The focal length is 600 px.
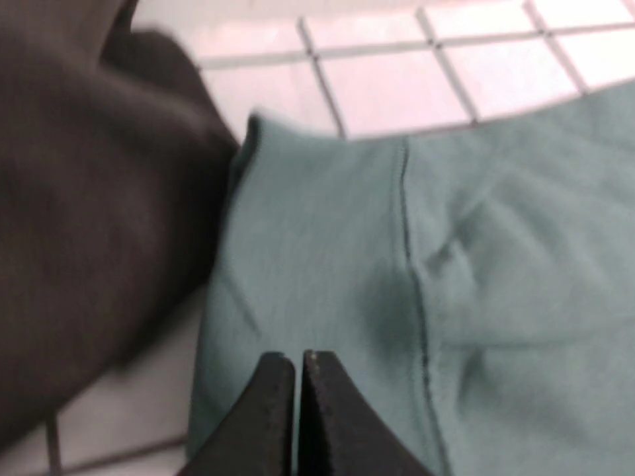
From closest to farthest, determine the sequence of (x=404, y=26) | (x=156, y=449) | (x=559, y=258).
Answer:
(x=156, y=449) < (x=559, y=258) < (x=404, y=26)

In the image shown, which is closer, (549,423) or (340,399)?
(340,399)

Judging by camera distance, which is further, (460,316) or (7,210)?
(460,316)

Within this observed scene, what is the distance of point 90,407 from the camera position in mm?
144

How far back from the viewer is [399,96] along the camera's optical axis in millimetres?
228

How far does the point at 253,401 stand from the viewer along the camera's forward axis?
93 mm

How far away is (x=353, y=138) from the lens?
210 mm

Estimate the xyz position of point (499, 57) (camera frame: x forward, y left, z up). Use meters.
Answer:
(0.254, -0.075, 0.075)

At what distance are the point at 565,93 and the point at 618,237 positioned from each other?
78 millimetres

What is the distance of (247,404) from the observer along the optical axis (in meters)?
0.09

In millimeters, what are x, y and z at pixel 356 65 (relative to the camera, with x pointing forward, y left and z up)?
(234, -15, 67)

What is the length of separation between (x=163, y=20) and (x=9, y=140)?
0.13m

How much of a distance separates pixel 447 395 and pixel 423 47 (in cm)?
15.0

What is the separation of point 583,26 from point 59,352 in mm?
262

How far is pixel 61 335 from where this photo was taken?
0.419 ft

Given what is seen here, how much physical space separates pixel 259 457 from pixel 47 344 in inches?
2.75

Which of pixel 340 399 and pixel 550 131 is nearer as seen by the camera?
pixel 340 399

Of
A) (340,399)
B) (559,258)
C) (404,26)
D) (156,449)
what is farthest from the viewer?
(404,26)

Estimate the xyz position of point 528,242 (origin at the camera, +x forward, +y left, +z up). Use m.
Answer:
(0.186, -0.064, -0.002)

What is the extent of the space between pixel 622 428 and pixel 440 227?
72mm

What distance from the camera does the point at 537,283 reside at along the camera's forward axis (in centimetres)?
17.7

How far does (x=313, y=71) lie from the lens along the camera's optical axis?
0.23 metres

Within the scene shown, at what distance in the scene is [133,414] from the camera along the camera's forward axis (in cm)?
14.5
